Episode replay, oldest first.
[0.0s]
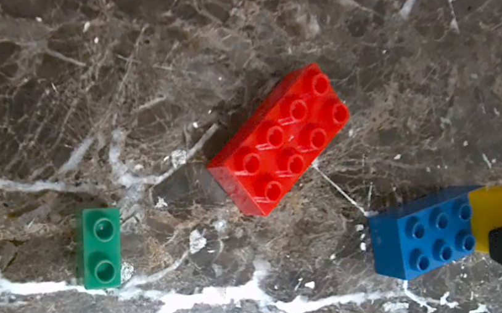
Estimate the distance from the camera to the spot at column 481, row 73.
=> 307 mm
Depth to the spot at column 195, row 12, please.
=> 208 mm
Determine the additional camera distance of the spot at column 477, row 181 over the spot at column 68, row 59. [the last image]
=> 130 mm
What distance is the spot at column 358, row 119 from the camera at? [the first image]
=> 257 mm
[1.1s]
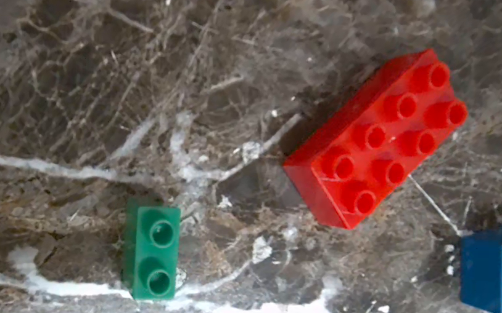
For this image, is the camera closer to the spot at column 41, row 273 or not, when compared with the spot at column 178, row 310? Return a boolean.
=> true
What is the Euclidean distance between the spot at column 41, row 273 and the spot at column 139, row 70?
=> 80 mm
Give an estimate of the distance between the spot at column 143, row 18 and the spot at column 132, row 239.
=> 75 mm
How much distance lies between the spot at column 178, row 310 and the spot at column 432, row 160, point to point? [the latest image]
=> 132 mm
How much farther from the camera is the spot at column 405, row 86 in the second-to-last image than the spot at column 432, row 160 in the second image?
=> 54 mm
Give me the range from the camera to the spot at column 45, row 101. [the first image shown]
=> 167 mm
